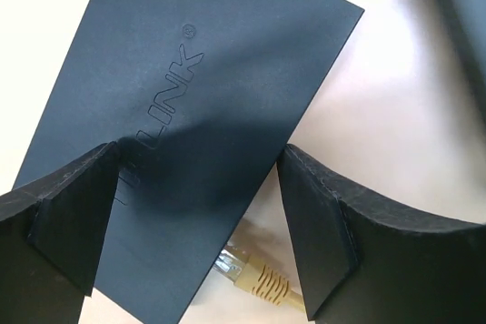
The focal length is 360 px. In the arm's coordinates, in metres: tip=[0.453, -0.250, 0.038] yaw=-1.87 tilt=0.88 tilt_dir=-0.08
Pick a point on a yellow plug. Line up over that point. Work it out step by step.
Yellow plug: at (246, 269)
Where the gripper would land: (197, 149)
Error right in the image ≈ 0.019 m
Error up in the image ≈ -0.054 m
Image right, in the arm's axes = (cos(yaw), sin(yaw)) = (cos(-1.87), sin(-1.87)) = (-0.295, -0.956)
Image up, in the arm's axes = (-sin(yaw), cos(yaw)) = (0.956, -0.295)
Move = error right × image right + error up × image up = 0.019 × (-0.295, -0.956) + (-0.054) × (0.956, -0.295) = (-0.057, -0.002) m
New position = tip + move = (0.453, -0.250) + (-0.057, -0.002) = (0.396, -0.252) m
Length of the move = √((-0.057)² + (-0.002)²) = 0.057 m
Lined up already (within 0.02 m)? 0.057 ≥ 0.02, so no
